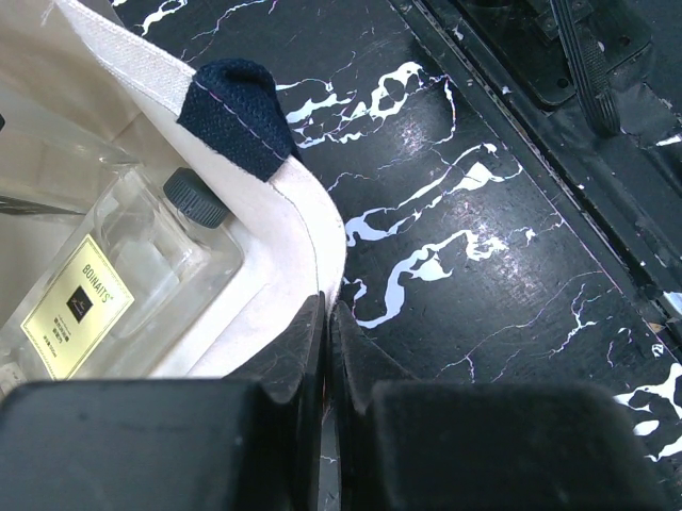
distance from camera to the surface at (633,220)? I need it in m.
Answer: About 0.234 m.
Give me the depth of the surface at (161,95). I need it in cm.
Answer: The surface at (161,95) sits about 12.7 cm away.
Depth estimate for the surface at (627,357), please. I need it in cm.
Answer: 22.6 cm.
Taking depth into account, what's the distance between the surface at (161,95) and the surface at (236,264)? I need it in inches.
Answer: About 4.3 in apart.
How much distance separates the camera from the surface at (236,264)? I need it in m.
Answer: Close to 0.223 m.
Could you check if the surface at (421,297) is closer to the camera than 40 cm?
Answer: Yes.
